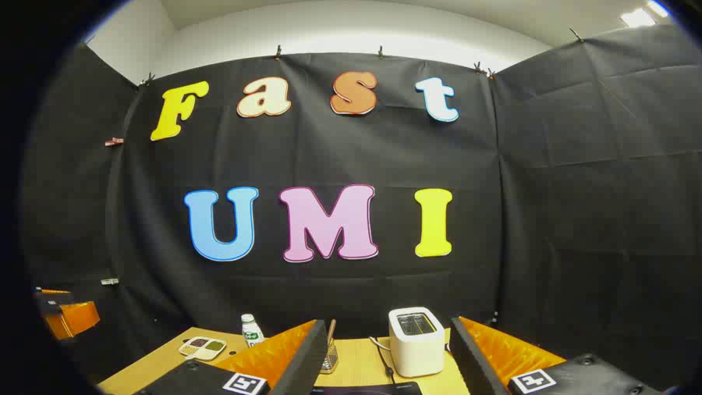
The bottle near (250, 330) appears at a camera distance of 60.2 cm.
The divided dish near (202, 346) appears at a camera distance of 62.2 cm.
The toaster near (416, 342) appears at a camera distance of 48.6 cm.
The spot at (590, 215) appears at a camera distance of 57.9 cm.
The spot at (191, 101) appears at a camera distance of 94.2 cm.
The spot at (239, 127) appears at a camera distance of 97.9 cm.
